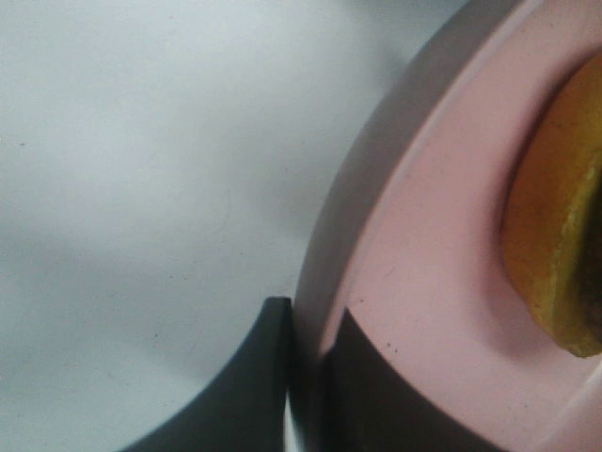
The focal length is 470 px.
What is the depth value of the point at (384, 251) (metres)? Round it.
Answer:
roughly 0.11 m
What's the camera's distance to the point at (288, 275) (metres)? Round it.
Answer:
roughly 0.27 m
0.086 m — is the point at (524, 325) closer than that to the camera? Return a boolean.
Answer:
false
